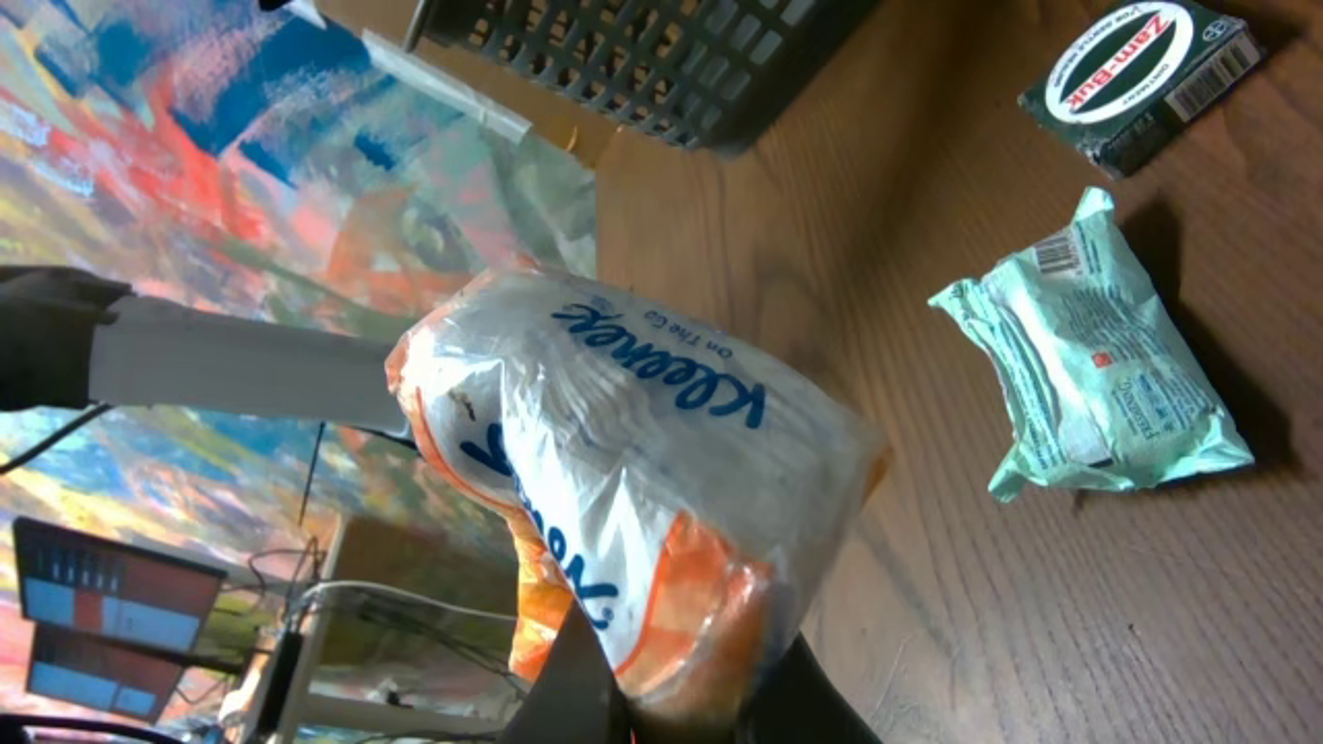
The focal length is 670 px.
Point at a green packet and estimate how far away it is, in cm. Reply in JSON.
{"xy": [1123, 424], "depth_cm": 22.0}
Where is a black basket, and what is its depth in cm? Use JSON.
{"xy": [691, 69], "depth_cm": 51.9}
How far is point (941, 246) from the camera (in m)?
0.36
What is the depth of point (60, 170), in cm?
96.0
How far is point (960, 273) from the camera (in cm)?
34.1
